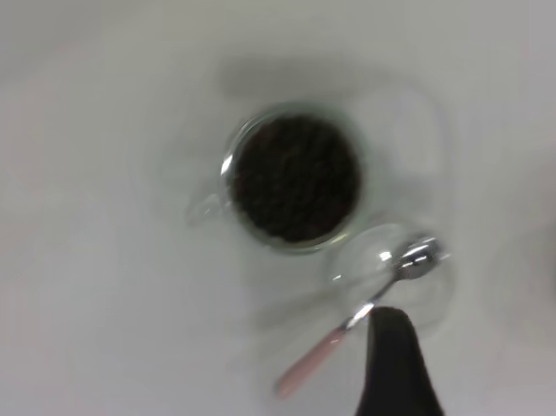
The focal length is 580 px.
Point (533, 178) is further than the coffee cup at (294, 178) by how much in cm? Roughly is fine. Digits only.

6

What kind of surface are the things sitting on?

They are on a plain, pale whitish-grey surface.

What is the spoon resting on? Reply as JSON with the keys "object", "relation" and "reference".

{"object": "spoon", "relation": "on", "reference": "clear round lid or dish"}

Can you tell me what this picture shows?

A blurry view from above shows a clear container filled with something dark, beside a spoon with a pinkish handle lying over a clear round object, with a dark gripper finger at the bottom edge.

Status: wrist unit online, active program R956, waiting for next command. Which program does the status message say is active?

Program R956

